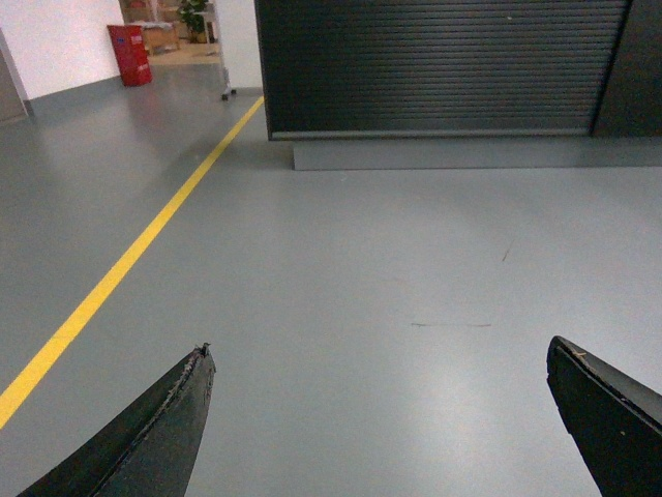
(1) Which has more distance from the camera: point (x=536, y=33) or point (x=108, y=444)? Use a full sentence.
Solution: When point (x=108, y=444) and point (x=536, y=33) are compared by camera distance, the farther is point (x=536, y=33).
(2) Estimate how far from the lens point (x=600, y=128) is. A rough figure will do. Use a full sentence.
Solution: Relative to the camera, point (x=600, y=128) sits at a depth of 164 cm.
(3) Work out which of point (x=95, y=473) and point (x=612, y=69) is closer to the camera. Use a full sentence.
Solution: Between point (x=95, y=473) and point (x=612, y=69), the lens is nearest to point (x=95, y=473).
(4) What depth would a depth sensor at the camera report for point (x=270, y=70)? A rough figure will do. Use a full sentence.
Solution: The scene depth at point (x=270, y=70) is 156 cm.
